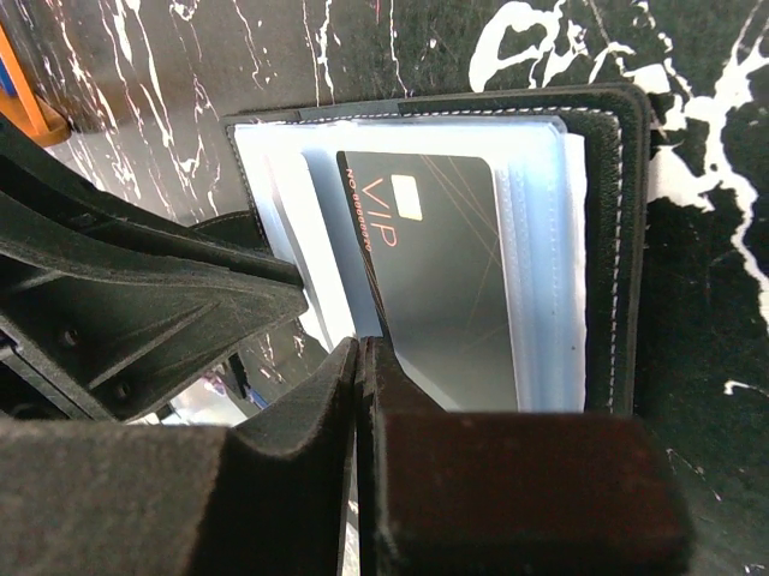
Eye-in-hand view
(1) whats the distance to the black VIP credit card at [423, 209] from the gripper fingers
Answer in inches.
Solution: About 2 inches.
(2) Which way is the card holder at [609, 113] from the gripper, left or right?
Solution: Right.
